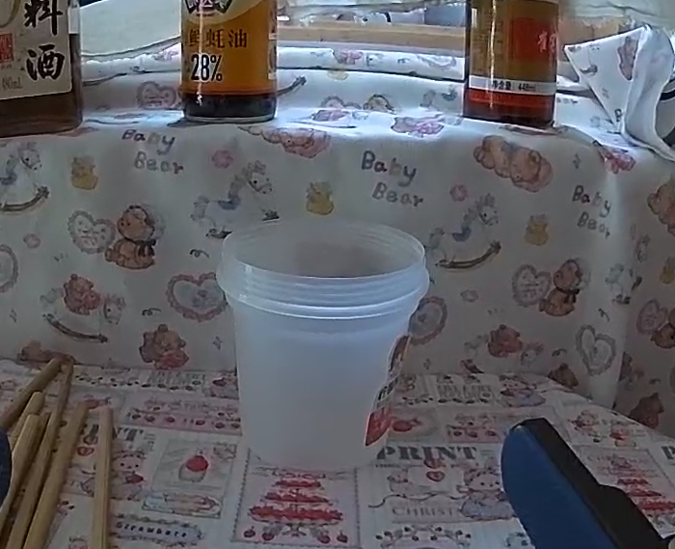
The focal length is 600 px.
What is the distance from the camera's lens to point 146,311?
1.114ft

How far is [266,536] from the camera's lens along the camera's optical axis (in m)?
0.234

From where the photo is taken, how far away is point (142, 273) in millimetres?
330

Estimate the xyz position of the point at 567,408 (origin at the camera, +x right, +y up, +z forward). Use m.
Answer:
(0.142, -0.081, 0.337)

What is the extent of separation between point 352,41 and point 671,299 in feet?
1.006

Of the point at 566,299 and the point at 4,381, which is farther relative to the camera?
the point at 566,299

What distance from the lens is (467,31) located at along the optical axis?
360 mm

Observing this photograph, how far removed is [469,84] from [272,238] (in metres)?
0.171

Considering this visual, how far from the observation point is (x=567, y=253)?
0.352 meters

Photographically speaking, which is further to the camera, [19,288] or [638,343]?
[638,343]

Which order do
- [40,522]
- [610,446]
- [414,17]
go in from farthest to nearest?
[414,17], [610,446], [40,522]

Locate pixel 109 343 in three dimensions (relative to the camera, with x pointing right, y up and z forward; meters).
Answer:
(-0.140, -0.043, 0.345)

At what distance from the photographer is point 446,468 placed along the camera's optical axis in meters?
0.286

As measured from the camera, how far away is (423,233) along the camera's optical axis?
1.093 ft

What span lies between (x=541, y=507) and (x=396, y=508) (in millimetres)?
176

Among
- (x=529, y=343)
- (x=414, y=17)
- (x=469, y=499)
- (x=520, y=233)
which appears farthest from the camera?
(x=414, y=17)

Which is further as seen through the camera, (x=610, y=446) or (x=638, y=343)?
(x=638, y=343)

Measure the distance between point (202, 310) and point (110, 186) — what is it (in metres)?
0.091

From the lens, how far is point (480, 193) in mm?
332

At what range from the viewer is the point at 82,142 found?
30.3cm

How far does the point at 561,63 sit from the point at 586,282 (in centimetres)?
19.7

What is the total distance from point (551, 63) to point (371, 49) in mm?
144

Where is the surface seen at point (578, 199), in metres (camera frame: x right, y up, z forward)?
(0.148, 0.044, 0.339)
